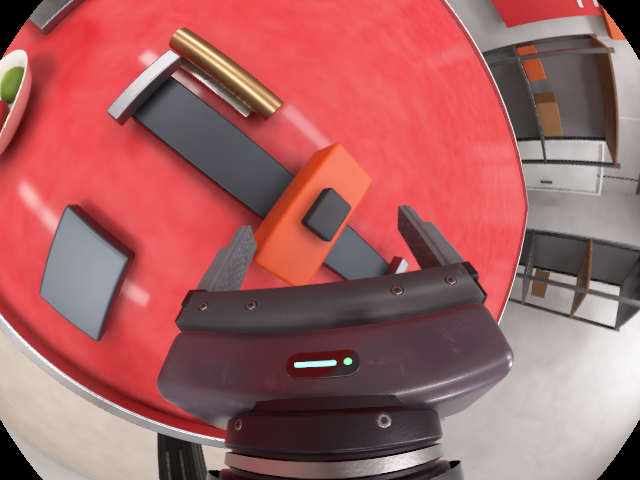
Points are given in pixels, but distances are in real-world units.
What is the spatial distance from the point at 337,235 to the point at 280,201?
2.59 inches

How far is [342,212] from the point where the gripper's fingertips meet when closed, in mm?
37

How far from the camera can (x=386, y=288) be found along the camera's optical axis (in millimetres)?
71

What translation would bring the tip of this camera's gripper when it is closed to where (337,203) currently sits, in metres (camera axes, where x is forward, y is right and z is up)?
(0.026, 0.012, 0.021)

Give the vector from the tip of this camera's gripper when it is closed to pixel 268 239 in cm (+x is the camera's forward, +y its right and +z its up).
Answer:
(1.7, -4.6, -1.0)

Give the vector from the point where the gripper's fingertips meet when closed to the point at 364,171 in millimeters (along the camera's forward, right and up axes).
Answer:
(55, 43, 61)

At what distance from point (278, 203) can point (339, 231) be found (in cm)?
6.7

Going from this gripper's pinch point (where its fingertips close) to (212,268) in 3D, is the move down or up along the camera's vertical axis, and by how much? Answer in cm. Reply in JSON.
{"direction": "down", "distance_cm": 2.7}

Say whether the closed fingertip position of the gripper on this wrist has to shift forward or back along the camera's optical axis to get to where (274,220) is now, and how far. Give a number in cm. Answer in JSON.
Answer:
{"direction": "forward", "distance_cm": 2.9}

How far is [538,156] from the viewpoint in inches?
67.65

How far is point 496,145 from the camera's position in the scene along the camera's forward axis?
2.096 ft

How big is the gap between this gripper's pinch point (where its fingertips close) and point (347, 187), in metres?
0.067

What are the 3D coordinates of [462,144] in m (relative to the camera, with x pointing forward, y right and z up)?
(0.467, 0.381, 0.255)

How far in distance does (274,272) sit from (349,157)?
0.131m

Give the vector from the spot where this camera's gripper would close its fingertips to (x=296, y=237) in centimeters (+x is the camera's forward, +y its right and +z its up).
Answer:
(2.7, -2.4, -0.8)

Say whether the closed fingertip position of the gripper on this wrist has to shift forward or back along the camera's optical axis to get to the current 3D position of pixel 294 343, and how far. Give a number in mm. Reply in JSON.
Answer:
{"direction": "back", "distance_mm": 107}

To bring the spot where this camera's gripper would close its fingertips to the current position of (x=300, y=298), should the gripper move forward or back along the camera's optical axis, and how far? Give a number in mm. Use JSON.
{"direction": "back", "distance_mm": 90}

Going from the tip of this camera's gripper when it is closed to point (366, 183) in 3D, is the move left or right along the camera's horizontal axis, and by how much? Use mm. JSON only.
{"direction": "right", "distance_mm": 45}

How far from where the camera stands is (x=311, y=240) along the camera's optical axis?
199 mm

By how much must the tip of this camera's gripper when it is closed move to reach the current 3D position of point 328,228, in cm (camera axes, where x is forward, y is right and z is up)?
(2.5, 0.4, 0.0)
